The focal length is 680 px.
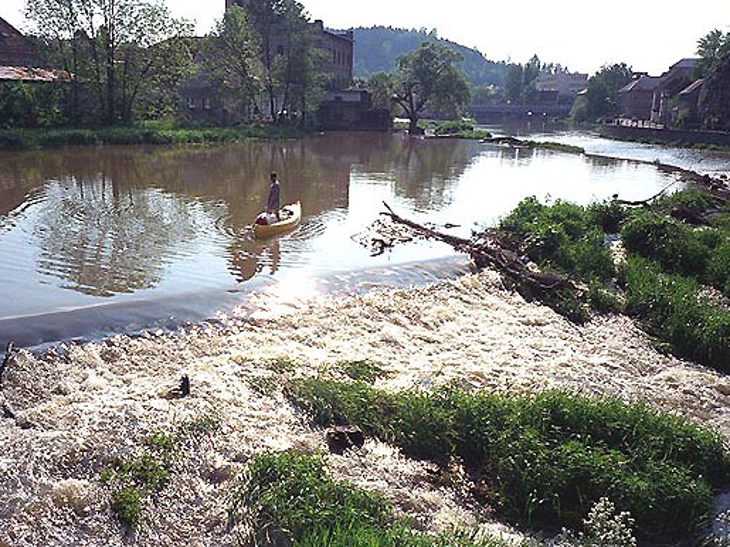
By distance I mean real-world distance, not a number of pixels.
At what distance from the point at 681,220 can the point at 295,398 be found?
1835cm

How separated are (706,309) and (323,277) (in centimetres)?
803

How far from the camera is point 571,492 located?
7.57 m

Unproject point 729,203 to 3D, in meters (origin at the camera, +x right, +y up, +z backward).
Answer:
(14.70, 2.83, -27.47)

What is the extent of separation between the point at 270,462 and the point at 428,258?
11466 mm

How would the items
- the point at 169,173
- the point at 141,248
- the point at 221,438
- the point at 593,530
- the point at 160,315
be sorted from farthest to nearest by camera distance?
1. the point at 169,173
2. the point at 141,248
3. the point at 160,315
4. the point at 221,438
5. the point at 593,530

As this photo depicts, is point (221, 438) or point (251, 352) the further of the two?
point (251, 352)

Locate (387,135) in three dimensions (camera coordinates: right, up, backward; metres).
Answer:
(2.32, 14.19, -69.41)

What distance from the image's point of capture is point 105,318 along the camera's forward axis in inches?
448

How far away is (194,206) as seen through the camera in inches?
940

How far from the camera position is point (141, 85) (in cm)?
4794

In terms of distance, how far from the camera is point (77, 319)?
1113cm

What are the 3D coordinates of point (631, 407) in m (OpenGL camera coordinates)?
(3.55, -1.78, -9.05)

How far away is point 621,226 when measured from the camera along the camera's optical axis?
21.4 m

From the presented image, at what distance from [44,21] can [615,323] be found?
44.8 m

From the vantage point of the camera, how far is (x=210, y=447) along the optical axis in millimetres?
7925

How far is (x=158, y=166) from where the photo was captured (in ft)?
113

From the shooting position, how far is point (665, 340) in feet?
43.6

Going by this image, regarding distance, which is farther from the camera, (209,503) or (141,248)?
(141,248)

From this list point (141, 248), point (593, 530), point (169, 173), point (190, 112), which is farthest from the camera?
point (190, 112)

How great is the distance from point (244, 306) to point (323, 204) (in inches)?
540

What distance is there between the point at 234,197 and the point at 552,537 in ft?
68.7

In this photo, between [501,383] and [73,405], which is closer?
[73,405]
